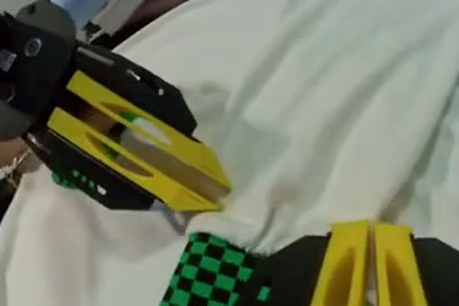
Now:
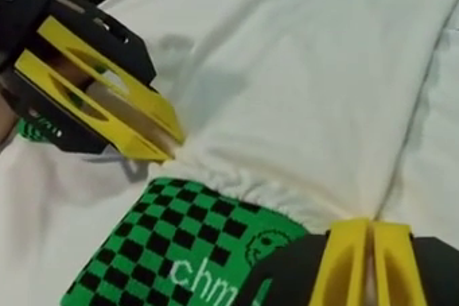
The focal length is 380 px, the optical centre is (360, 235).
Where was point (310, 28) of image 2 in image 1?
[343, 71]
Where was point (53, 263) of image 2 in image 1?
out of view
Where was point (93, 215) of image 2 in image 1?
[148, 265]
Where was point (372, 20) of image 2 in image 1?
[402, 60]
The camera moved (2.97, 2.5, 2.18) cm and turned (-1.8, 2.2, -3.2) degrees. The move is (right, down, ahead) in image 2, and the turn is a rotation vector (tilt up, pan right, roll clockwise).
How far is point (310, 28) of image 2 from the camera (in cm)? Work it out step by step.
In image 1: (343, 71)
Lens distortion: too large to triangulate
Estimated depth ≈ 36.8 cm
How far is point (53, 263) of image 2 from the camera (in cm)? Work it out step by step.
In image 1: out of view, so can't triangulate
Estimated depth ≈ 28.1 cm
